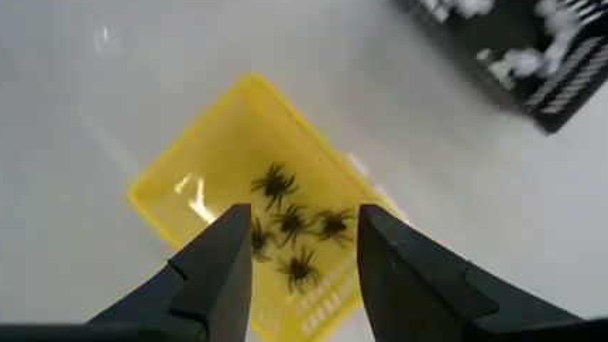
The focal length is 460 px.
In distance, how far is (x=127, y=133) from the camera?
330mm

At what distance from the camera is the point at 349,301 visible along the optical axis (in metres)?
0.296

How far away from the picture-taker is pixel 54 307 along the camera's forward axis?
329 millimetres

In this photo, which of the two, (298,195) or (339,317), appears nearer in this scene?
(339,317)

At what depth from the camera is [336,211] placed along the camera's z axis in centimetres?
34.1

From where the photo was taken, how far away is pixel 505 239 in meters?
0.361

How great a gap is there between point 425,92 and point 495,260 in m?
0.138

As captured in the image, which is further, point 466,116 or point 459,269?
point 466,116

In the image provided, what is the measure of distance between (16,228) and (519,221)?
0.377 meters

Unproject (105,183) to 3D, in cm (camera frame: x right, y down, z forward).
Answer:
(-14.7, 0.9, 33.0)

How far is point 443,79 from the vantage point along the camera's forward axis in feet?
1.154

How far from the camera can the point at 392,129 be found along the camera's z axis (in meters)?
0.349

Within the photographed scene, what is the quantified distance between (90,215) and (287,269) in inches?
5.88

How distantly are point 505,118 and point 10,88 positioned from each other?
37.1cm

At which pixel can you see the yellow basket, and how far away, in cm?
(192, 177), 33.1 cm

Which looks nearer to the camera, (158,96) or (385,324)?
(385,324)

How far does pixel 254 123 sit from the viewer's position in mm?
333

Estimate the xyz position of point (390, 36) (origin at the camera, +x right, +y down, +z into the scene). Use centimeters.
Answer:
(6.4, -10.1, 34.7)
